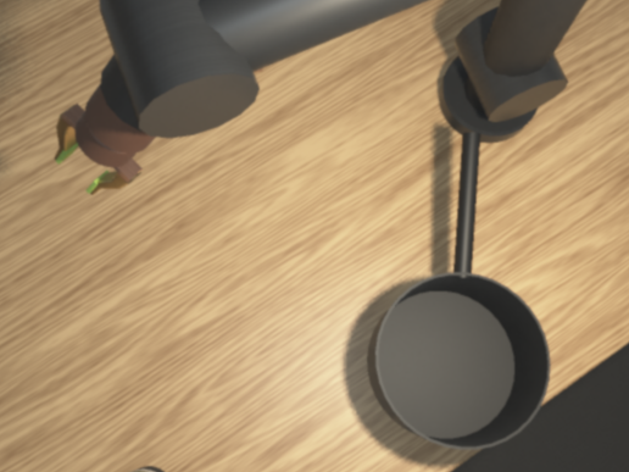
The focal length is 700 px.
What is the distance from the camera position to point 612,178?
98.6cm

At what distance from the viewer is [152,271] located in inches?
36.68

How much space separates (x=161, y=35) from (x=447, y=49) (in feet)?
1.952

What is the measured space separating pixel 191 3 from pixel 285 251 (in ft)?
1.501

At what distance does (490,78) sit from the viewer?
0.863 m

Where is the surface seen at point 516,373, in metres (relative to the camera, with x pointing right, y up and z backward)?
(0.258, -0.177, -0.909)

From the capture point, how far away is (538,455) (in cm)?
151.4

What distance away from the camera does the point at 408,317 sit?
3.042 feet

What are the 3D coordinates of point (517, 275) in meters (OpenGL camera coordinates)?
(0.272, -0.052, -0.950)

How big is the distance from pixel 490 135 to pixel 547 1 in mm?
296

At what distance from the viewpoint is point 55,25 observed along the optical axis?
1006 mm

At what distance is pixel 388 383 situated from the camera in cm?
90.7

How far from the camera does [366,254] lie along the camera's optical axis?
0.948 meters

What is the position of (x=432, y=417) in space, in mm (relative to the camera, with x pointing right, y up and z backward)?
(150, -231, -900)

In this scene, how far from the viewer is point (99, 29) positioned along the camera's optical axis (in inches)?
39.65
